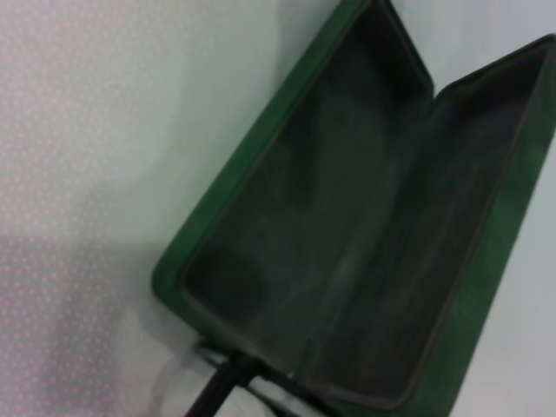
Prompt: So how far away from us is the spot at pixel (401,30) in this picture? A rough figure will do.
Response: 0.23 meters.

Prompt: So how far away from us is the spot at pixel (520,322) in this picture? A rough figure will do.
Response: 0.36 meters.

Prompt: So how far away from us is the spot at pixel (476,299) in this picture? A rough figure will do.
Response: 0.16 meters.

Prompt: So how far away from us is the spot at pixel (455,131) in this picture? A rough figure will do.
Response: 0.24 meters.

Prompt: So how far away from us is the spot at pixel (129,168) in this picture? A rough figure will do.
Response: 0.17 meters.

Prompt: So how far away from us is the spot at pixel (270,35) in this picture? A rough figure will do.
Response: 0.21 meters.

